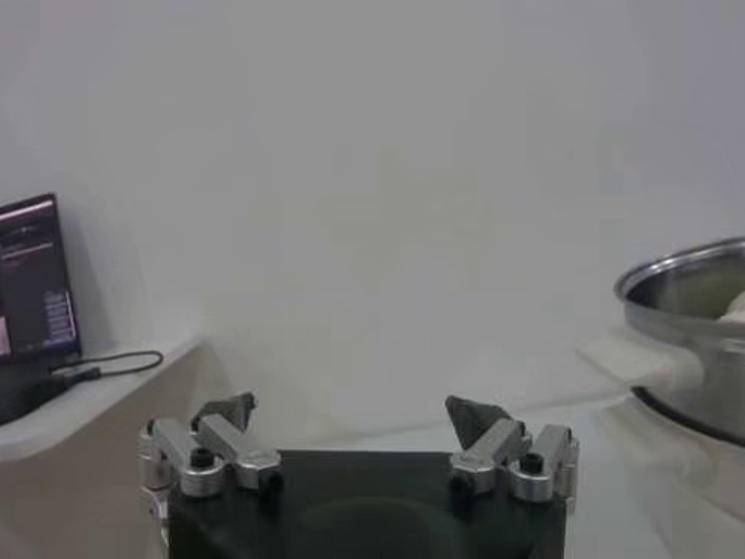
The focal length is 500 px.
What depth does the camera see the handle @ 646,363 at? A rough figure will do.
~31 centimeters

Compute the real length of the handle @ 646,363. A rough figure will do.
~7 centimeters

